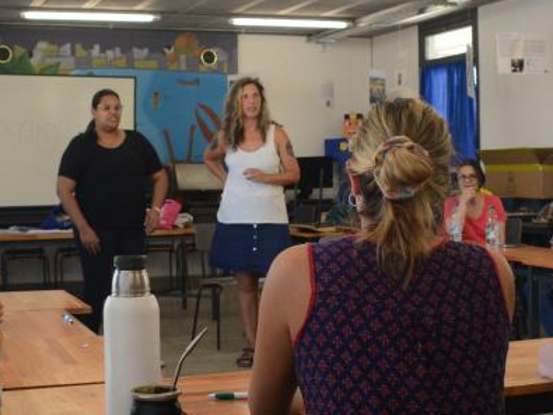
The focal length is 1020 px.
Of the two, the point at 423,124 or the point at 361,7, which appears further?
the point at 361,7

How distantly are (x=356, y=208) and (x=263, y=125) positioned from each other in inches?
148

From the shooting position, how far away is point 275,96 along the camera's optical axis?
43.6 feet

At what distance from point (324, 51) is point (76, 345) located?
1116 centimetres

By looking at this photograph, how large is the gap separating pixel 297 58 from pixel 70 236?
18.9 ft

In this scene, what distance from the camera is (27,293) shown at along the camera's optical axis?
13.0 ft

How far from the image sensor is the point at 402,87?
12371 mm

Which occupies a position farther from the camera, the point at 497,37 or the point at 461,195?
the point at 497,37

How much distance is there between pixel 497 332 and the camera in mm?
1585

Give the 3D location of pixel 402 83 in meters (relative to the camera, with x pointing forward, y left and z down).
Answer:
(12.42, -1.52, -1.50)

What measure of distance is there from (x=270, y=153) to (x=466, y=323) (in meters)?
3.89

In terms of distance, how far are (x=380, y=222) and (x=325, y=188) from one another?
443 inches

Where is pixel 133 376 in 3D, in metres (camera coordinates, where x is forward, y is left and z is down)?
(1.77, 0.25, 0.29)

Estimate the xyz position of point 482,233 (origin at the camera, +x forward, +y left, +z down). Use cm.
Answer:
(595, -118, 15)

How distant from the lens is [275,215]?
5.50m

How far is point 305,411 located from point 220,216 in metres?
3.93

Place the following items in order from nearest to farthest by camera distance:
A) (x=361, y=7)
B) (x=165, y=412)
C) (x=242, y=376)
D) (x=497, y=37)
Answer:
(x=165, y=412)
(x=242, y=376)
(x=497, y=37)
(x=361, y=7)

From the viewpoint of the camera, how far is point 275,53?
13295mm

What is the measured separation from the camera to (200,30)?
1283 cm

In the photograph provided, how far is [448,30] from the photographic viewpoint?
1179cm

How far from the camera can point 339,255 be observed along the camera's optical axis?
159 centimetres

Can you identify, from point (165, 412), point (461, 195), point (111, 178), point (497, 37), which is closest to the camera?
point (165, 412)

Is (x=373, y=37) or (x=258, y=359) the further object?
(x=373, y=37)
